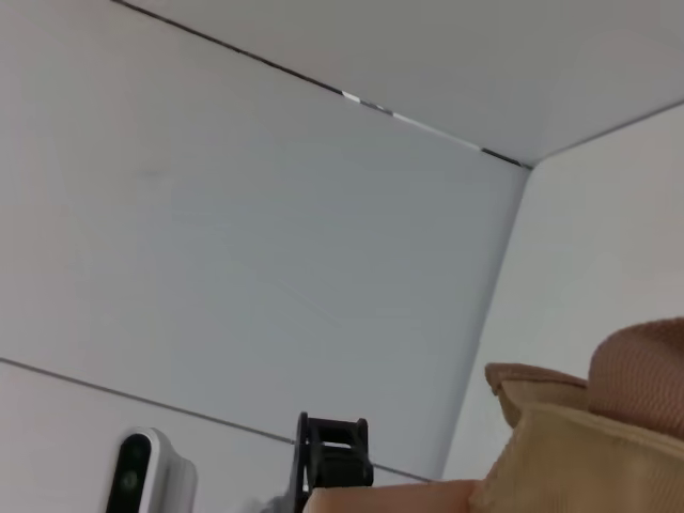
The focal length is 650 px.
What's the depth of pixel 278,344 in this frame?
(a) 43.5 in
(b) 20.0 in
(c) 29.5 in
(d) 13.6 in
c
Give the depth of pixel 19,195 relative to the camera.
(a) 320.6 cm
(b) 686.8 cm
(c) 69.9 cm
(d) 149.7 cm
c
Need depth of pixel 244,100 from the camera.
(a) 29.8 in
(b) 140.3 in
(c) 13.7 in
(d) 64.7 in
a
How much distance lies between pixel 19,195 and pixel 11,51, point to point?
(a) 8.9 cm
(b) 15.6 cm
b
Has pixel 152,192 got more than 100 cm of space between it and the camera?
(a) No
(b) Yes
a
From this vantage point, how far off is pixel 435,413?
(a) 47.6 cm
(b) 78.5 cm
b
